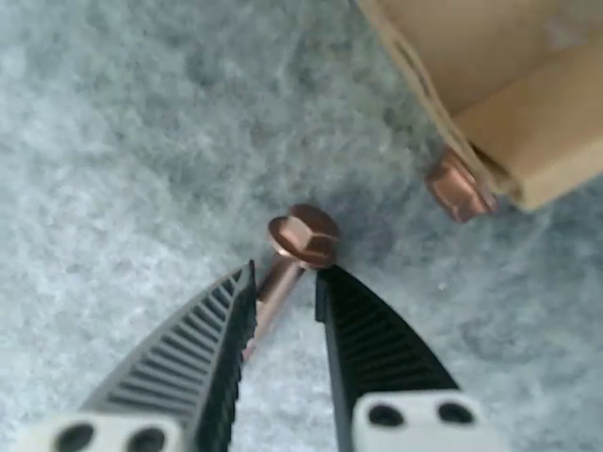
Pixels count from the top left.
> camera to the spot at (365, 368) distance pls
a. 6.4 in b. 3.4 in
b
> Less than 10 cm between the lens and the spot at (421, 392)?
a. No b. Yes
b
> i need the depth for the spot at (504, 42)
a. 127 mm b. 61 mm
a
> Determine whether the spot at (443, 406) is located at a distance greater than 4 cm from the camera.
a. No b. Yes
b
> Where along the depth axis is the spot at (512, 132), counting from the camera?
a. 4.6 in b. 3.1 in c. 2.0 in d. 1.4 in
a
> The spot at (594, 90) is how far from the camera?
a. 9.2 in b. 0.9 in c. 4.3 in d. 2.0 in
c
